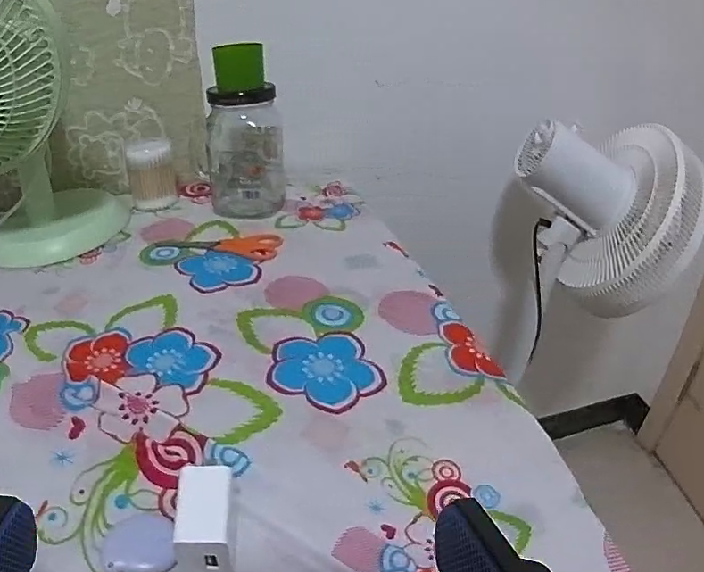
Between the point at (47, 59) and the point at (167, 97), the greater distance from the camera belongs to the point at (167, 97).
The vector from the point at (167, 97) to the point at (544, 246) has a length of 20.8 inches.
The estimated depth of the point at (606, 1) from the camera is 28.9 inches.
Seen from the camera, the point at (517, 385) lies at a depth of 44.3 inches.
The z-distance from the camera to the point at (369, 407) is 13.7 inches.
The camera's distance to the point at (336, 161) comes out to 29.3 inches.
